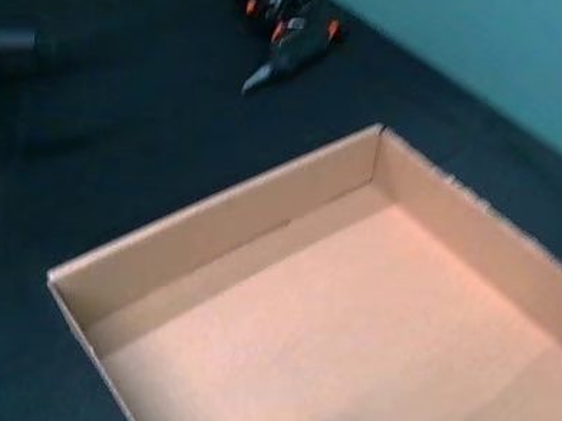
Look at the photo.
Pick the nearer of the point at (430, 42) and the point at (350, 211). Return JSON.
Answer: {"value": "point at (350, 211)"}
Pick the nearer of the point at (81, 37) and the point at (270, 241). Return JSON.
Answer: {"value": "point at (270, 241)"}
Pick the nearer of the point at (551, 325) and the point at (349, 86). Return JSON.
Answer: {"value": "point at (551, 325)"}
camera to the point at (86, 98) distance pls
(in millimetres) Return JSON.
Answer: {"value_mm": 415}
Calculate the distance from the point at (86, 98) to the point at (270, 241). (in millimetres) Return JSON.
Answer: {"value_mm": 188}
